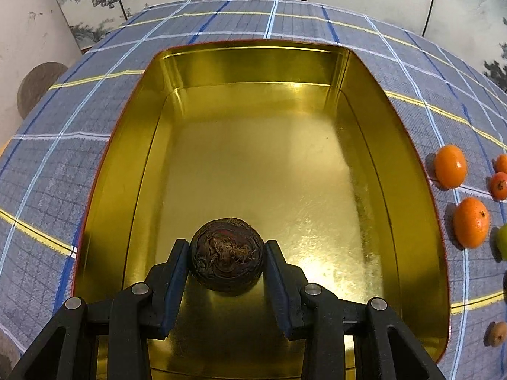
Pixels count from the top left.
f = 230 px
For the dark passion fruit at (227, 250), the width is 3.7 centimetres.
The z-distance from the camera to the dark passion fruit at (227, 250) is 10.3 centimetres.
